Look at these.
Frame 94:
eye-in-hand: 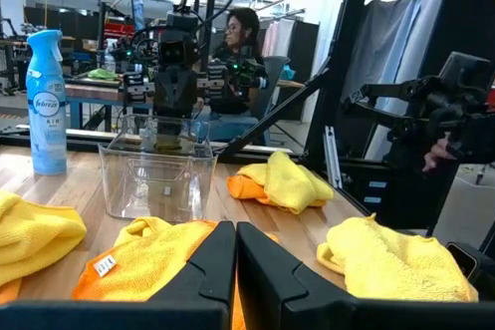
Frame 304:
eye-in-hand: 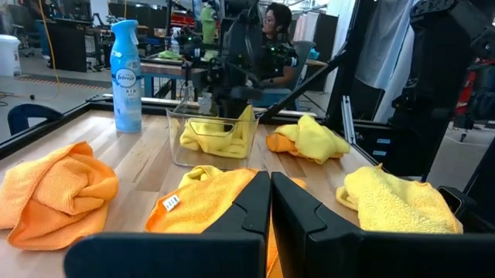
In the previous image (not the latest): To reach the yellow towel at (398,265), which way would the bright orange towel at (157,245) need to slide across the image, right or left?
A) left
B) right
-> B)
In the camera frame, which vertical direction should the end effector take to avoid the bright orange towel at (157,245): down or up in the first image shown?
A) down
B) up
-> B)
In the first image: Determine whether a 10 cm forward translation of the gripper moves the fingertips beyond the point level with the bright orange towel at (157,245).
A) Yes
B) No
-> B)
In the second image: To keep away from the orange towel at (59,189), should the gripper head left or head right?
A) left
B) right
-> B)
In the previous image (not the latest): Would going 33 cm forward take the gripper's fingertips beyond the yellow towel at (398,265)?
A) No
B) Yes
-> B)
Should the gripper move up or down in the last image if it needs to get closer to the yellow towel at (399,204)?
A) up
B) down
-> B)
